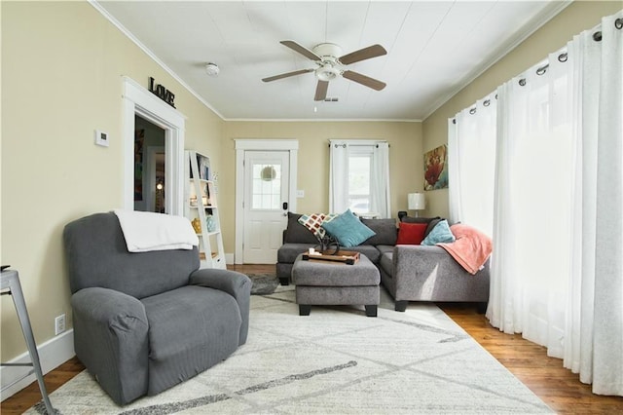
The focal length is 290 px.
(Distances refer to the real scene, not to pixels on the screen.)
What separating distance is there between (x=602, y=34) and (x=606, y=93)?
354 mm

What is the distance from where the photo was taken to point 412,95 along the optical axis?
394 cm

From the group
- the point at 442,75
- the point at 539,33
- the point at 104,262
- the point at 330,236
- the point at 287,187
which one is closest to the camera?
the point at 104,262

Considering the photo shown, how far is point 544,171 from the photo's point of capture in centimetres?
217

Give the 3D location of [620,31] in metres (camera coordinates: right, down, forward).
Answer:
(1.69, -0.96, 1.58)

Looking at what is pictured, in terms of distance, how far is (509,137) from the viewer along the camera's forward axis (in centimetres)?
245

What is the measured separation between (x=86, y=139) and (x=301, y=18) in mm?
1871

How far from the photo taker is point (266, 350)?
2.05 metres

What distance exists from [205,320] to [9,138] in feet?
4.84

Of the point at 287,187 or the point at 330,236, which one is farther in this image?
the point at 287,187

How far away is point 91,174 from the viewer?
7.11 feet

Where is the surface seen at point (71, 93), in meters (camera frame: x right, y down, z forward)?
(-1.65, -0.79, 1.98)

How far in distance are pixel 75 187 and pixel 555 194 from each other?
3421 mm

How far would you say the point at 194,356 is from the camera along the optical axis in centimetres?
166

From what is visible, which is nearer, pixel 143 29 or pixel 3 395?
pixel 3 395

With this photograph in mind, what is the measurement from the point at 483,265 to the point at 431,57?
6.95 feet

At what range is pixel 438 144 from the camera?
14.3 feet

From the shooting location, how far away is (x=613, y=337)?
1565 mm

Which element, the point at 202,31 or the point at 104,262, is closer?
the point at 104,262

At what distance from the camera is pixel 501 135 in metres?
2.53

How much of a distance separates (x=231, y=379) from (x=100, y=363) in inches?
27.3

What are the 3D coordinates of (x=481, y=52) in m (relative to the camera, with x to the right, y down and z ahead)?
(1.63, -1.49, 2.77)

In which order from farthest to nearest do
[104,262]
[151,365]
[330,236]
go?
[330,236], [104,262], [151,365]
